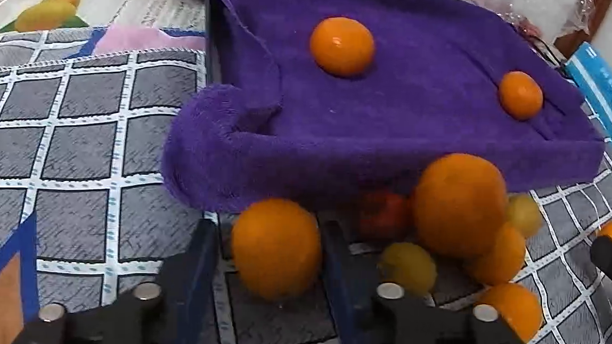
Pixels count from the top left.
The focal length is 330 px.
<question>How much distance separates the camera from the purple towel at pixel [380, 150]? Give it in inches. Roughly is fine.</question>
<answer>Roughly 5 in from the viewpoint.</answer>
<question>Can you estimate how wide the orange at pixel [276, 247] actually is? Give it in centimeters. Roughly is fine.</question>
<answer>3 cm wide.</answer>
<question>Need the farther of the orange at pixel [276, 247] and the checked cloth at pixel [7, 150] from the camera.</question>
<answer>The checked cloth.</answer>
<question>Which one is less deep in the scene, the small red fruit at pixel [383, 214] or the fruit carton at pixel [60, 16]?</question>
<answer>Going with the small red fruit.</answer>
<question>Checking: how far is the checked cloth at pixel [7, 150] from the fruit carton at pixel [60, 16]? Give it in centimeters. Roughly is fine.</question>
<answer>Close to 14 cm.</answer>
